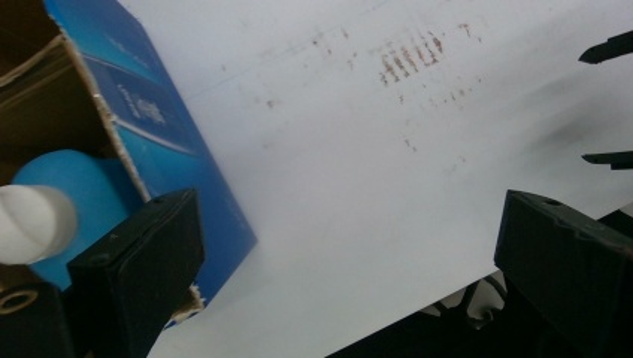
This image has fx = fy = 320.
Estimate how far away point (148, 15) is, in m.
0.312
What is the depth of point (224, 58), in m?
0.315
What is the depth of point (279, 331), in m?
0.325
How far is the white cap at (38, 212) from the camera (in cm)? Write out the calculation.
True size: about 3.0 cm
Edge pixels: (38, 185), (38, 258)
Size in pixels = 258 - 185 = 73 px
Distance from the camera = focal length * true size / size in pixels = 320 * 3.0 / 73 = 13.2 cm
